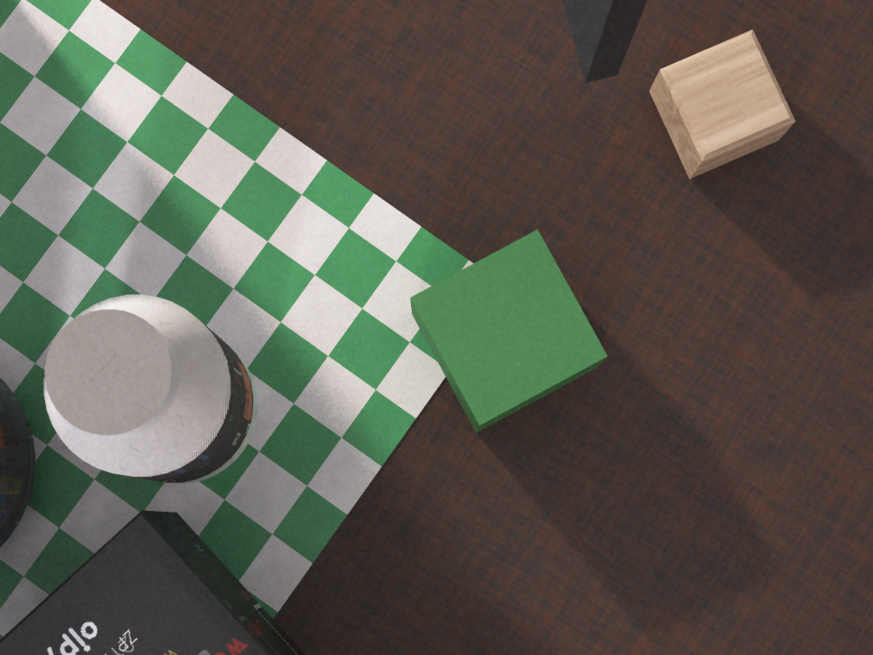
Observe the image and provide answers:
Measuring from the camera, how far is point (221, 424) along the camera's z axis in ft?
1.584

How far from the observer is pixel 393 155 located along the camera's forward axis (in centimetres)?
57.0

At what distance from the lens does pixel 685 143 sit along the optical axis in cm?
55.3

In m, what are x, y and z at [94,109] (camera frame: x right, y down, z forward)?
(-0.106, -0.067, 0.571)

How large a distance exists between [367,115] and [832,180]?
0.145 metres

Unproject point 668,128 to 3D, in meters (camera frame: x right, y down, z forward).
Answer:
(0.071, -0.061, 0.566)

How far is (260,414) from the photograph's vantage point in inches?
22.08

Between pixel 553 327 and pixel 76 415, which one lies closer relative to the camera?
pixel 76 415

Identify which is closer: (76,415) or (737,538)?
(76,415)

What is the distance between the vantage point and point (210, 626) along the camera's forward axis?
48.6 centimetres

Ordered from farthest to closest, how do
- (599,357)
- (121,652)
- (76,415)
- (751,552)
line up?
1. (751,552)
2. (599,357)
3. (121,652)
4. (76,415)

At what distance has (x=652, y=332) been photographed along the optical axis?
56.4 centimetres

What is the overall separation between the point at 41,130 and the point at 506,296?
0.520ft

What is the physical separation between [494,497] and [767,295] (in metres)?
0.104

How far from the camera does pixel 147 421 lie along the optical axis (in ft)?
1.427

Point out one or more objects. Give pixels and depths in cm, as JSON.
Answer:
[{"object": "block", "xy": [721, 104], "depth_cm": 54.1}]

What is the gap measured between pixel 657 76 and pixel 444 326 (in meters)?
0.102

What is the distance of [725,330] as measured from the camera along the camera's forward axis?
564 millimetres
